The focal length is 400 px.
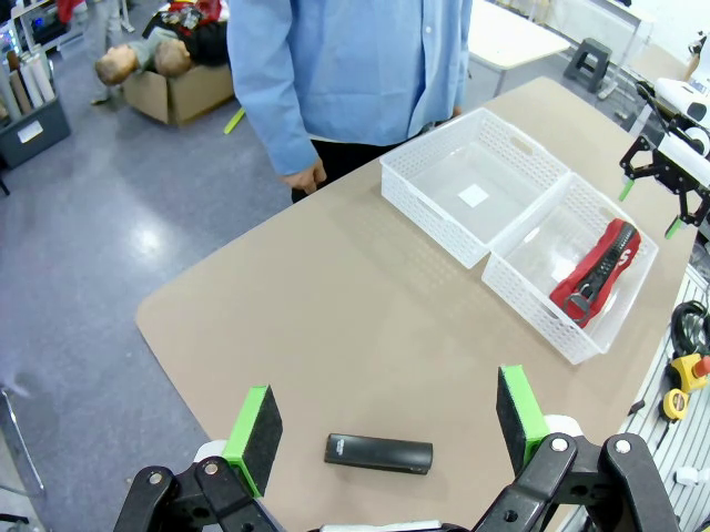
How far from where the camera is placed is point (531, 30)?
48.90 inches

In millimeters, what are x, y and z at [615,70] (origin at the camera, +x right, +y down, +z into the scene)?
(2706, -2122, 3212)

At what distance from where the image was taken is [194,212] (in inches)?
68.99

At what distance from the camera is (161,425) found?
1.24 meters

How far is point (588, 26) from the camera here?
3.24 meters

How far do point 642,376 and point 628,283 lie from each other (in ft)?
0.53

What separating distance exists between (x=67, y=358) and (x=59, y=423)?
276mm

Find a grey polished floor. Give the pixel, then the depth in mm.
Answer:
(111, 223), 1687 mm

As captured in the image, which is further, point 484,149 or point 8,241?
point 8,241

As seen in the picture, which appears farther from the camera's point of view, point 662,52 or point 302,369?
point 662,52

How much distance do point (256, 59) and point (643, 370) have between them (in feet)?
2.54

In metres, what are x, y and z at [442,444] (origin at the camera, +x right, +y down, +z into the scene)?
(0.103, 0.207, 0.448)

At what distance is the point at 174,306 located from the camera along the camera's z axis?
51.4 centimetres

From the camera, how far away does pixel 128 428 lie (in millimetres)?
1209

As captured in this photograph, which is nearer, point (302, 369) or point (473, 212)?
point (302, 369)

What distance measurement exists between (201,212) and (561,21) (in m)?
4.30

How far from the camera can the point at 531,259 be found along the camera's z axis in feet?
2.02

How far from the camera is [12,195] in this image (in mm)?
1745
